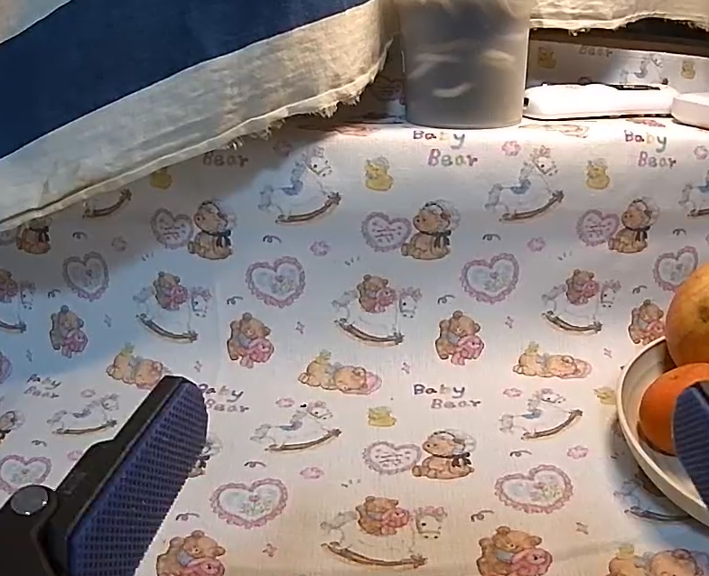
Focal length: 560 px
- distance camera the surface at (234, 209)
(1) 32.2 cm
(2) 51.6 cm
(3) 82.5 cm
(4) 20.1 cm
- 1
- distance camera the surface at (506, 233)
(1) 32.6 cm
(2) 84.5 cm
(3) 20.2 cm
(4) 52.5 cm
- 1
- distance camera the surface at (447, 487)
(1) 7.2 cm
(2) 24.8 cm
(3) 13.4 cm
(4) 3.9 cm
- 2
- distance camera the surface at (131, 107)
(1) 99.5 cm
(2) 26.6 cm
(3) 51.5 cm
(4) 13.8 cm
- 2
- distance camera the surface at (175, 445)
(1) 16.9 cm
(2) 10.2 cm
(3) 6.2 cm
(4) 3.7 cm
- 2
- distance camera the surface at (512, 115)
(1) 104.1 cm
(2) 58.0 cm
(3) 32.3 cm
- 3
